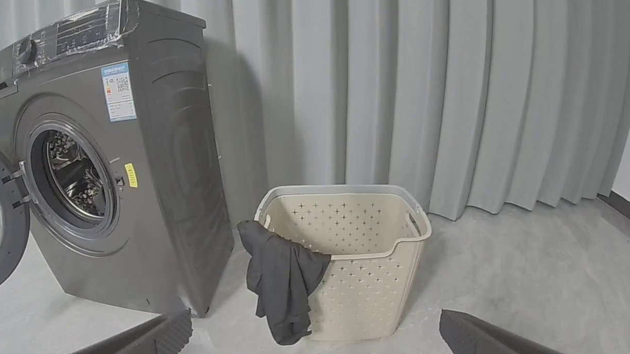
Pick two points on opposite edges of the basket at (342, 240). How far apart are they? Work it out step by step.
True span ≈ 42.0 cm
Opposite edges: (342, 185), (344, 340)
Span in the image = √((344 - 342)² + (340 - 185)²) = 155 px
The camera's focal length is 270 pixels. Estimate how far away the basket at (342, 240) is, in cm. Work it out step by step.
Distance from the camera = focal length · true span / span in the image = 270 · 42.0 / 155 = 73.2 cm
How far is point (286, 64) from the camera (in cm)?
93.9
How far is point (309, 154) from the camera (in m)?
1.067
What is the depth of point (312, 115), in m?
0.991
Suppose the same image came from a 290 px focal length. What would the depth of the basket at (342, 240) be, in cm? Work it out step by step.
Distance from the camera = focal length · true span / span in the image = 290 · 42.0 / 155 = 78.6 cm
